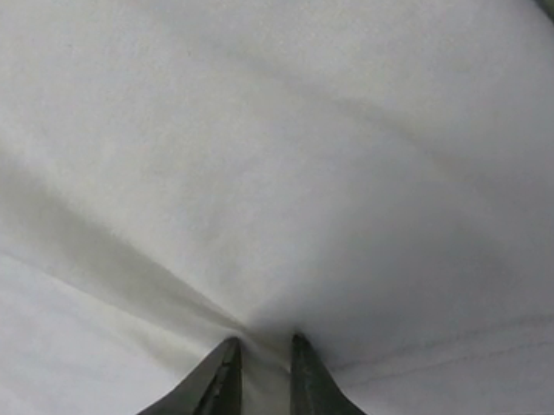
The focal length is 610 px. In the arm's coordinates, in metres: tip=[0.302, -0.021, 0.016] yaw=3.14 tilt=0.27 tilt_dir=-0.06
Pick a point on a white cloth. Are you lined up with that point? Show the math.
White cloth: pixel (93, 142)
Going straight down, the gripper lands at: (269, 338)
Error right in the picture ≈ -0.039 m
Error up in the picture ≈ 0.048 m
Picture right, in the arm's axes = (cos(yaw), sin(yaw)) = (cos(3.14), sin(3.14)) = (-1.000, 0.002)
Picture up, in the arm's axes = (-sin(yaw), cos(yaw)) = (-0.002, -1.000)
Move = error right × picture right + error up × picture up = -0.039 × (-1.000, 0.002) + 0.048 × (-0.002, -1.000) = (0.039, -0.048) m
New position = tip + move = (0.302, -0.021) + (0.039, -0.048) = (0.341, -0.069) m
Distance to move = √(0.039² + (-0.048)²) = 0.062 m
Lined up (within 0.02 m)? 0.062 ≥ 0.02, so no
